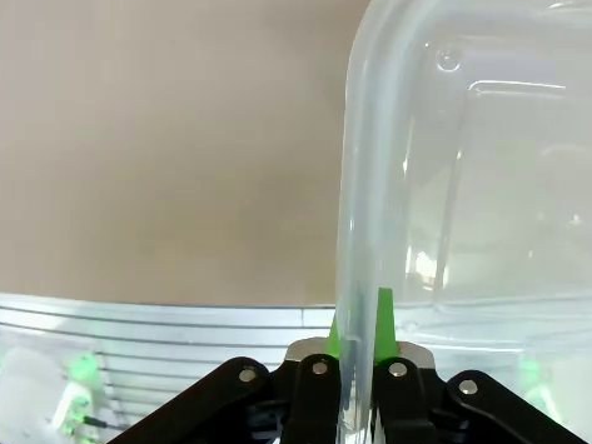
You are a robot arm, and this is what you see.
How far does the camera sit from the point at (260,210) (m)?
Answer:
0.337
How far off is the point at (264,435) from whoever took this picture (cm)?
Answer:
10.8
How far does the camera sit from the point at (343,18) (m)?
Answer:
0.280
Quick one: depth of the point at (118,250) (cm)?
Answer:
35.5
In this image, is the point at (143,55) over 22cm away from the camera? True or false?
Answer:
True
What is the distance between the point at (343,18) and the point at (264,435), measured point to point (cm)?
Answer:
25.9
